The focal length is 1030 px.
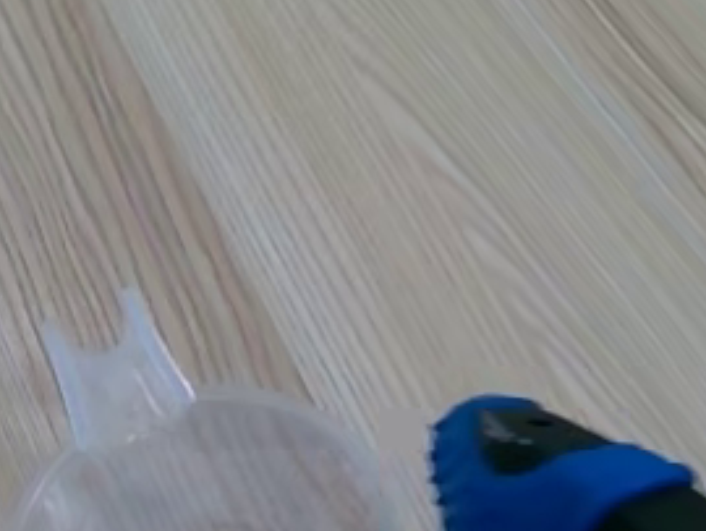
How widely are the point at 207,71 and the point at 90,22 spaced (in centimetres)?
5.4

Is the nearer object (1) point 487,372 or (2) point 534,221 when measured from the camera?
(1) point 487,372

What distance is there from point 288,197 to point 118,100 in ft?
0.26

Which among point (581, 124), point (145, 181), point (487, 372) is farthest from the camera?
point (581, 124)

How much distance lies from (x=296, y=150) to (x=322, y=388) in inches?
3.77

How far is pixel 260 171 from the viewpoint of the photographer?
37.8 cm

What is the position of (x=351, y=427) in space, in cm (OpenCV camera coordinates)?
(-0.1, 5.2, 32.8)

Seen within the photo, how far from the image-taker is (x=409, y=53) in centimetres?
41.0

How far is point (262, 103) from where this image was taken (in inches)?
15.49

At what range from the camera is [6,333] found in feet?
1.10

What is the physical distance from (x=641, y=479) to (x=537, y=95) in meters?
0.32

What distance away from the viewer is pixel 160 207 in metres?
0.37

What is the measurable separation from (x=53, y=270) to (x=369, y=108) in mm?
132

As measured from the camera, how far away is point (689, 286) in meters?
0.36

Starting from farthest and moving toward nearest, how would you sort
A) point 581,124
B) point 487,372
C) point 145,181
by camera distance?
1. point 581,124
2. point 145,181
3. point 487,372

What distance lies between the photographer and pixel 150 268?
354mm

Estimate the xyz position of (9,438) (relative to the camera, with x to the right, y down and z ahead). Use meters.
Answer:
(-0.111, 0.055, 0.317)

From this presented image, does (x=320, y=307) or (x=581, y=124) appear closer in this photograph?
(x=320, y=307)

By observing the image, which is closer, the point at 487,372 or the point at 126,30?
the point at 487,372

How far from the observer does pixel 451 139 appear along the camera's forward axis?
39.0 centimetres

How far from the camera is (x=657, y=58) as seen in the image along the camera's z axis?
416 millimetres

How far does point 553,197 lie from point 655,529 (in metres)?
0.29

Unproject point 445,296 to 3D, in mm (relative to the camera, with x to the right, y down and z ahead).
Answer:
(31, 11, 356)
